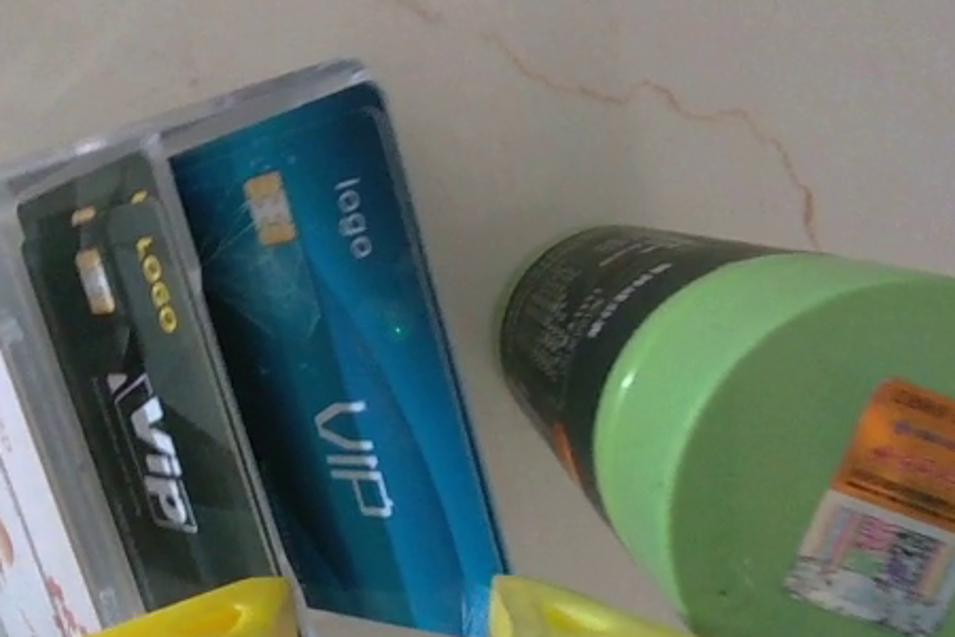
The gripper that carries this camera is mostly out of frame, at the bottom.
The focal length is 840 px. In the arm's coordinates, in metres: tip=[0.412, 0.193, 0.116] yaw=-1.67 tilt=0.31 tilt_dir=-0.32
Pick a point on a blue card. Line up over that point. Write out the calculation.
Blue card: at (334, 385)
Spot straight below the gripper: (375, 492)
Error right in the picture ≈ -0.007 m
Error up in the picture ≈ 0.017 m
Picture right, in the arm's axes = (cos(yaw), sin(yaw)) = (cos(-1.67), sin(-1.67)) = (-0.099, -0.995)
Picture up, in the arm's axes = (-sin(yaw), cos(yaw)) = (0.995, -0.099)
Move = error right × picture right + error up × picture up = -0.007 × (-0.099, -0.995) + 0.017 × (0.995, -0.099) = (0.018, 0.005) m
Goal = tip + move = (0.412, 0.193) + (0.018, 0.005) = (0.430, 0.198) m
Distance to move = √(0.018² + 0.005²) = 0.019 m
Lined up before the move (within 0.02 m)? 0.019 < 0.02, so yes
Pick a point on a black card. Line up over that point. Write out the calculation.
Black card: at (143, 385)
Spot straight below the gripper: (375, 492)
Error right in the picture ≈ -0.040 m
Error up in the picture ≈ 0.014 m
Picture right, in the arm's axes = (cos(yaw), sin(yaw)) = (cos(-1.67), sin(-1.67)) = (-0.099, -0.995)
Picture up, in the arm's axes = (-sin(yaw), cos(yaw)) = (0.995, -0.099)
Move = error right × picture right + error up × picture up = -0.040 × (-0.099, -0.995) + 0.014 × (0.995, -0.099) = (0.018, 0.038) m
Goal = tip + move = (0.412, 0.193) + (0.018, 0.038) = (0.430, 0.231) m
Distance to move = √(0.018² + 0.038²) = 0.042 m
Lined up before the move (within 0.02 m)? 0.042 ≥ 0.02, so no
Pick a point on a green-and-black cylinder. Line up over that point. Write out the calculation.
Green-and-black cylinder: at (811, 470)
Spot straight below the gripper: (375, 492)
Error right in the picture ≈ 0.042 m
Error up in the picture ≈ 0.020 m
Picture right, in the arm's axes = (cos(yaw), sin(yaw)) = (cos(-1.67), sin(-1.67)) = (-0.099, -0.995)
Picture up, in the arm's axes = (-sin(yaw), cos(yaw)) = (0.995, -0.099)
Move = error right × picture right + error up × picture up = 0.042 × (-0.099, -0.995) + 0.020 × (0.995, -0.099) = (0.016, -0.044) m
Goal = tip + move = (0.412, 0.193) + (0.016, -0.044) = (0.428, 0.149) m
Distance to move = √(0.016² + (-0.044)²) = 0.047 m
Lined up before the move (within 0.02 m)? 0.047 ≥ 0.02, so no
